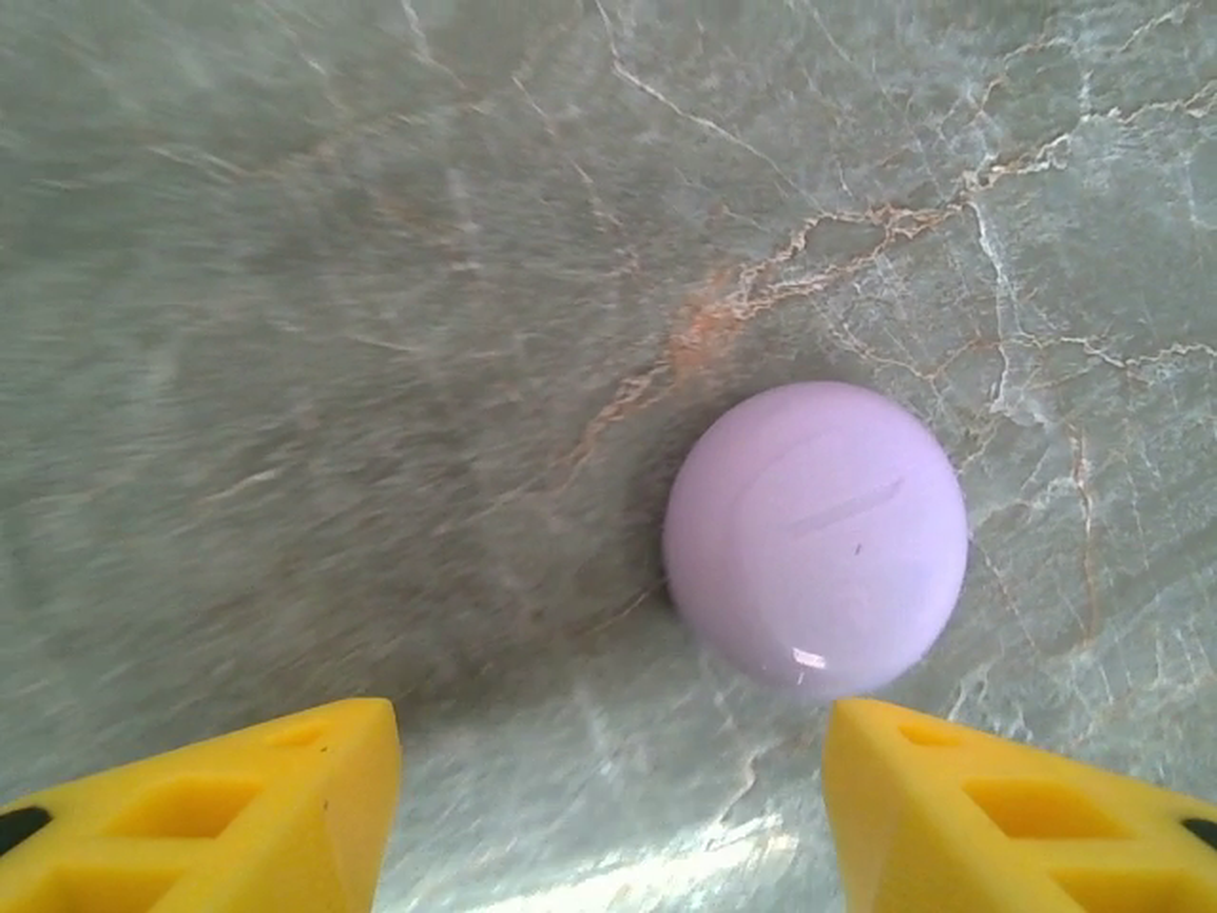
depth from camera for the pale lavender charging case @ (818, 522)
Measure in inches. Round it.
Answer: 4 inches
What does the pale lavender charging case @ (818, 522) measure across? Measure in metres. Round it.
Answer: 0.05 metres
